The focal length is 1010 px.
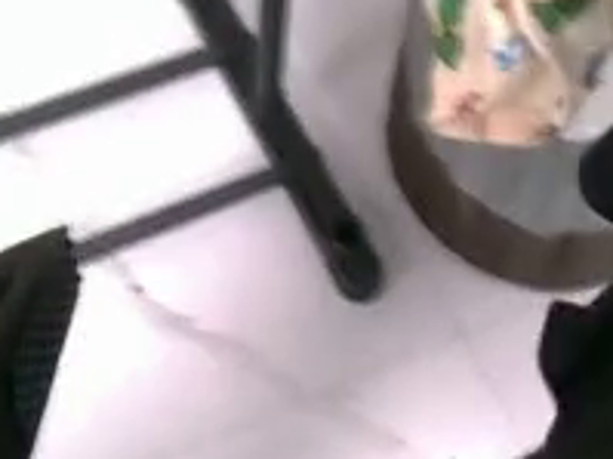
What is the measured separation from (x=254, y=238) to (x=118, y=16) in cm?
27.4

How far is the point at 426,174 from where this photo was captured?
0.831 metres

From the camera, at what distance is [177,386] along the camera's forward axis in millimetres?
819

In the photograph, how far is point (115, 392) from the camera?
2.661 feet

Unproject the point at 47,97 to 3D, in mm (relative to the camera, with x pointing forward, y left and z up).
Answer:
(943, 234, 119)

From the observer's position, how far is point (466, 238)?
2.782 ft

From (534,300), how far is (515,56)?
0.478m

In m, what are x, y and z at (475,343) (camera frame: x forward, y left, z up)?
(0.861, -0.149, -0.100)

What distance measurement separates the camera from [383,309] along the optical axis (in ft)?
2.846

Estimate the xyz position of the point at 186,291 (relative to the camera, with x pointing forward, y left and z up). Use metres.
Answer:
(0.859, 0.099, -0.054)

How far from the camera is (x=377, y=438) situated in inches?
31.98

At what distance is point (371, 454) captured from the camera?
31.74 inches

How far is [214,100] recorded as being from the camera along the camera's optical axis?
953mm

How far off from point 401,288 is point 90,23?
0.397 metres

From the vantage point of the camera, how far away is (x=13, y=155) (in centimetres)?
90.8

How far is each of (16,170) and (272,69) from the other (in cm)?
24.3

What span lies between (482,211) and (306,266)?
18.0cm
